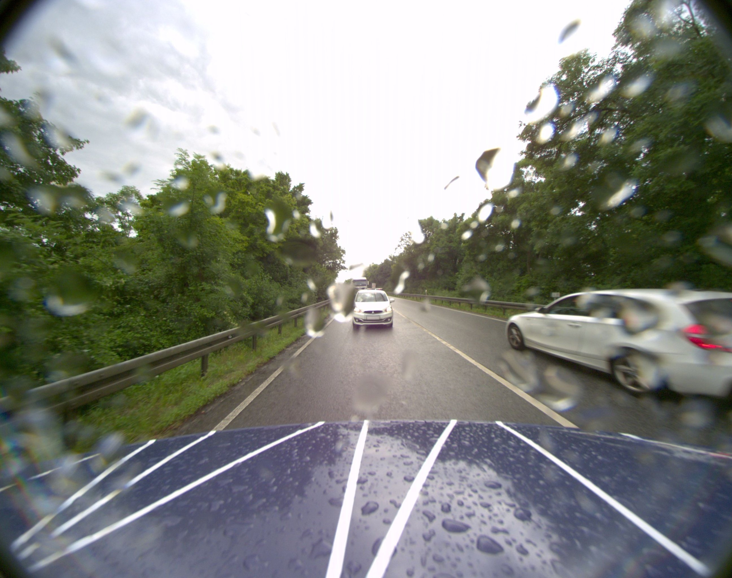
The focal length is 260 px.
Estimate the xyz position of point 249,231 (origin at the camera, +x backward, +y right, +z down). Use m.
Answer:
(-12.08, -5.53, -2.85)

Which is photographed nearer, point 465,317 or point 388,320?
point 388,320

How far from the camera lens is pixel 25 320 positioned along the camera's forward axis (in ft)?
9.62

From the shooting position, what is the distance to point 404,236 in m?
45.5

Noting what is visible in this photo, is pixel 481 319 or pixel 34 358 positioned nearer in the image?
pixel 34 358

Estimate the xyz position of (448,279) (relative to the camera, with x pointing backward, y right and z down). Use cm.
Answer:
(-3122, 987, -145)

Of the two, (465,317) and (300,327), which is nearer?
(300,327)

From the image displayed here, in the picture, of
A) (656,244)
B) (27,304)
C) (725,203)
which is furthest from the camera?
(656,244)

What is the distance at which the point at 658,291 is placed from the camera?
8759 mm

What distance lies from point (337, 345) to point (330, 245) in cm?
2876

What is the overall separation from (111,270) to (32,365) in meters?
3.76

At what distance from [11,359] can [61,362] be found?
1.63 feet

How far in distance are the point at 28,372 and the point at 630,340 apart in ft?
24.4

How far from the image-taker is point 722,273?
793cm

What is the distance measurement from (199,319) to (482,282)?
20640 millimetres

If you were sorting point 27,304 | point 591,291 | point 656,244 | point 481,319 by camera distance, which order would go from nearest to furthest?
point 27,304 → point 656,244 → point 591,291 → point 481,319

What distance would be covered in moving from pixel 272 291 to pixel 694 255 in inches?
565

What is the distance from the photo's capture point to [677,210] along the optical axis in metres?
8.05

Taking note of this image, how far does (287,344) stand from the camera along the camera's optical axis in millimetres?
7328

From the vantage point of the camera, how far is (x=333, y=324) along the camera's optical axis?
1201cm

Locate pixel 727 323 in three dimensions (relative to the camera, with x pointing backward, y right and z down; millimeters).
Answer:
(-2618, 3667, 322)

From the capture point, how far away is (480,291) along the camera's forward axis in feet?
67.8

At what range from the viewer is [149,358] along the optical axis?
17.5ft
